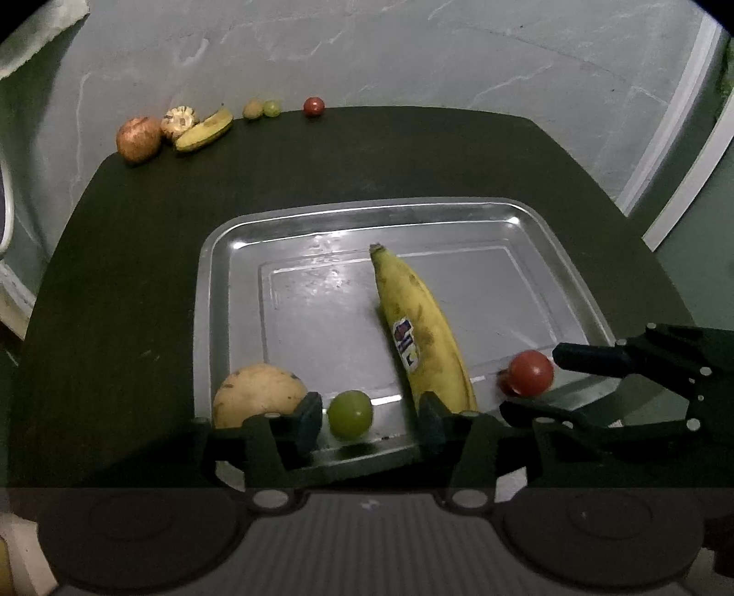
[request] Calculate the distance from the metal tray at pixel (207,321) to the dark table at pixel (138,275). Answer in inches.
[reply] Straight line: 4.1 inches.
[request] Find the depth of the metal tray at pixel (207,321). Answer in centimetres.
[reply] About 20.6 centimetres from the camera.
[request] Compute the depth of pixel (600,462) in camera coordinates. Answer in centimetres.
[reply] Its depth is about 6.2 centimetres.
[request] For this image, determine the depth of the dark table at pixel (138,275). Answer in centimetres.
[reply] It's 24.0 centimetres away.
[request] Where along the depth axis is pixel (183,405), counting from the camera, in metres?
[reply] 0.190 metres, roughly.
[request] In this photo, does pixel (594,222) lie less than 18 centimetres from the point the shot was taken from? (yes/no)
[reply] no
